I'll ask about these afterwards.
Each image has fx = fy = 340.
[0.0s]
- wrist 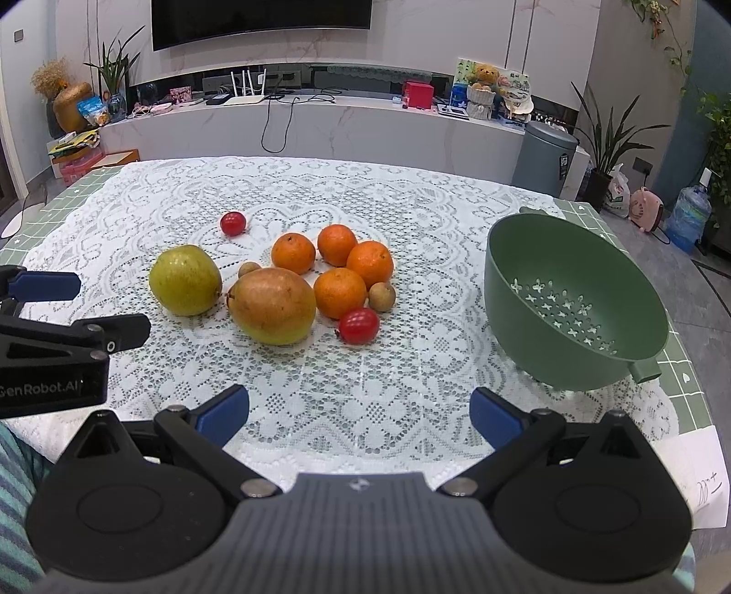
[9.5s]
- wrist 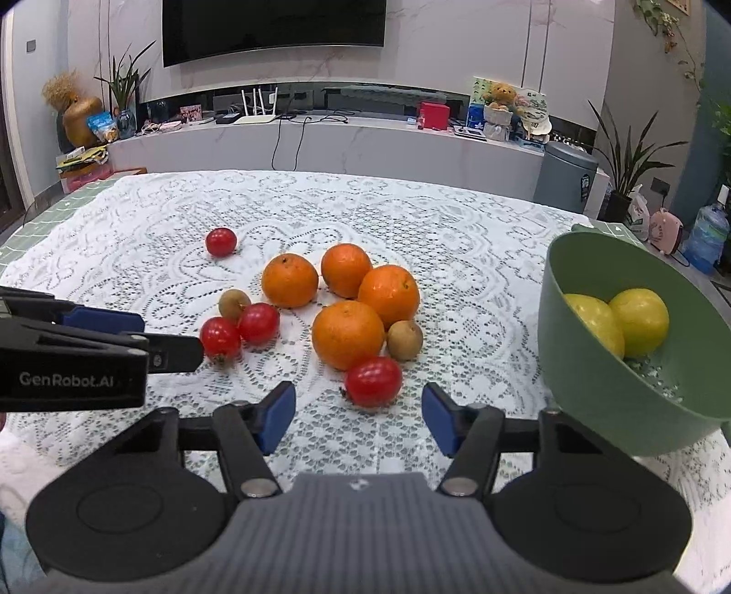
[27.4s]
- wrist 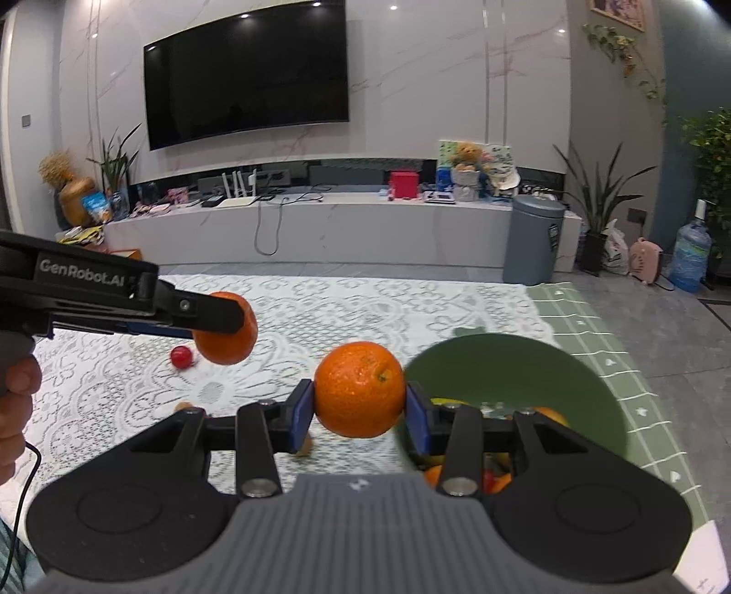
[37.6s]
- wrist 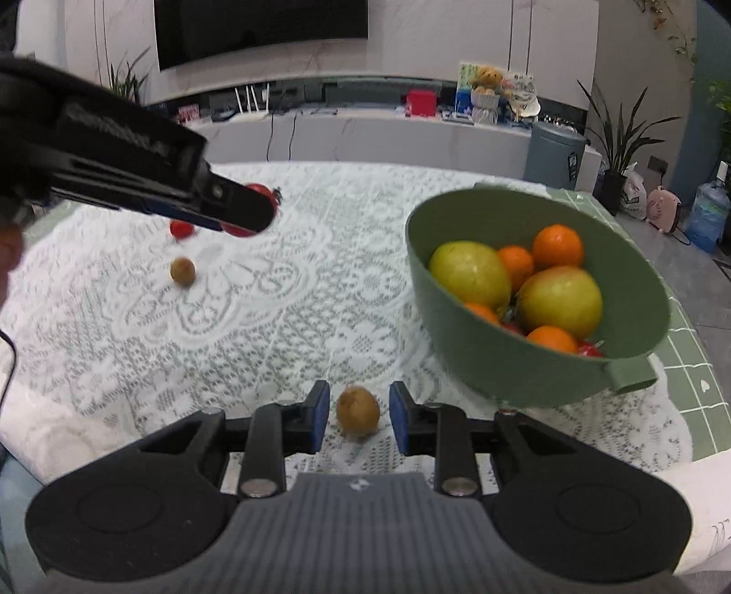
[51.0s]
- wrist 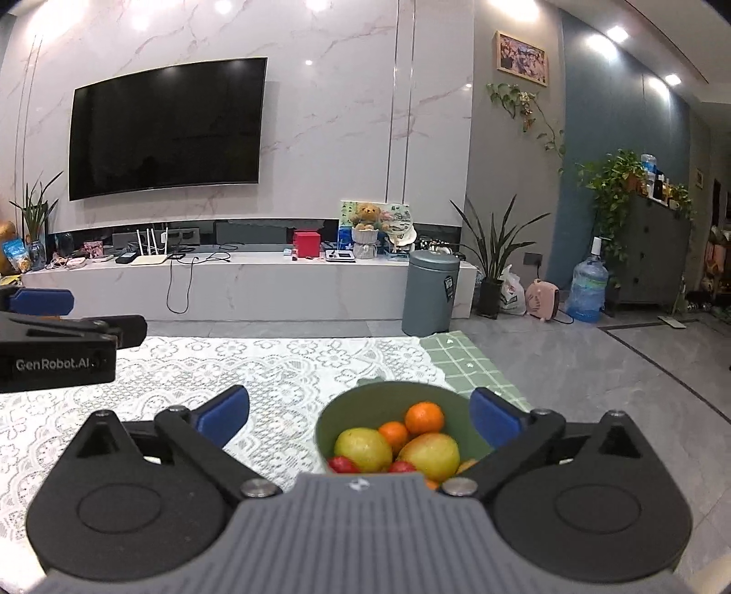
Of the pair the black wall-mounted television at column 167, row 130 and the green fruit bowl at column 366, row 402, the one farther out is the black wall-mounted television.
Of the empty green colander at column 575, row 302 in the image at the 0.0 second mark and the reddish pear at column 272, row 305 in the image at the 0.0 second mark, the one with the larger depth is the empty green colander.
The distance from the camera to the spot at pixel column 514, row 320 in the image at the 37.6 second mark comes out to 25.1 centimetres.
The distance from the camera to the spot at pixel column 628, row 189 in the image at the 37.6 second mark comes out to 135.1 centimetres.
